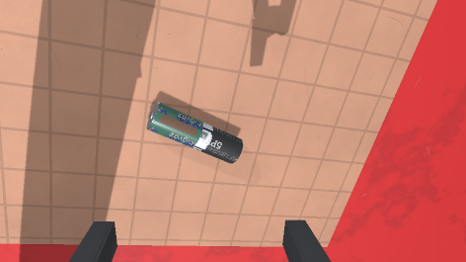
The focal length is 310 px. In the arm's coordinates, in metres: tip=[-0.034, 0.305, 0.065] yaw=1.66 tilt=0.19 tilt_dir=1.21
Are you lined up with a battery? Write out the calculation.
Battery: pixel (194, 133)
Going straight down, the gripper lands at: (177, 140)
Offset right in the image ≈ 0.011 m
Offset up in the image ≈ 0.005 m
Image right, in the arm's axes = (cos(yaw), sin(yaw)) = (cos(1.66), sin(1.66)) = (-0.089, 0.996)
Image up, in the arm's axes = (-sin(yaw), cos(yaw)) = (-0.996, -0.089)
Move = offset right · image right + offset up · image up = 0.011 · (-0.089, 0.996) + 0.005 · (-0.996, -0.089) = (-0.006, 0.011) m
Target = tip + move = (-0.034, 0.305) + (-0.006, 0.011) = (-0.040, 0.316) m
Length of the move = √((-0.006)² + 0.011²) = 0.013 m
Lined up (within 0.02 m)? 0.013 < 0.02, so yes
